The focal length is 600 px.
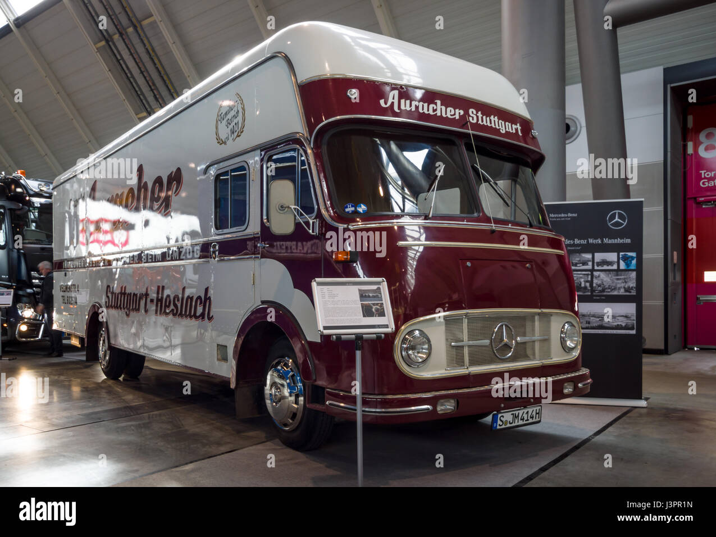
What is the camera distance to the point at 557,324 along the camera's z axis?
15.6 ft

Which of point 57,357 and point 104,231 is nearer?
point 104,231

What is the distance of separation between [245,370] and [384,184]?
202 cm

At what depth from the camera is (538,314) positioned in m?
4.62

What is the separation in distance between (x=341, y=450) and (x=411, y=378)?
1354 millimetres

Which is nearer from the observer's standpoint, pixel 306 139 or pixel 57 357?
pixel 306 139

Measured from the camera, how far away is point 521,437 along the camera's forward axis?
17.7ft

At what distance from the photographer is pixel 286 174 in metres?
4.61

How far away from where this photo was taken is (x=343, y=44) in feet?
14.4

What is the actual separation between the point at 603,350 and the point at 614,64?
541 centimetres

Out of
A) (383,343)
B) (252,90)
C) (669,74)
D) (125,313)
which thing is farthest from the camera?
(669,74)

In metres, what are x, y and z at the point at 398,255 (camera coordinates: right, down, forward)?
(0.27, -0.08, 3.99)

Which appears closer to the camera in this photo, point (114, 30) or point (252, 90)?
point (252, 90)

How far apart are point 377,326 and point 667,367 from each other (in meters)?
7.87

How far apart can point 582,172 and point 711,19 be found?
11.0ft

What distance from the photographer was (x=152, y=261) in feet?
22.3

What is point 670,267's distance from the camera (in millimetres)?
11285

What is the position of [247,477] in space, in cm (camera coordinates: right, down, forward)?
(-78, 148, 427)

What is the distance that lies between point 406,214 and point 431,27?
31.2 ft

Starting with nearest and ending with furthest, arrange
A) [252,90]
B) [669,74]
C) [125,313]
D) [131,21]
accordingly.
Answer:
[252,90], [125,313], [669,74], [131,21]

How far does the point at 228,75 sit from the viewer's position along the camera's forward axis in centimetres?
543

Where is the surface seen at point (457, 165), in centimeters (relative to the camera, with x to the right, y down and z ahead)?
(77, -79, 461)

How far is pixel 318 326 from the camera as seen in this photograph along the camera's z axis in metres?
3.70
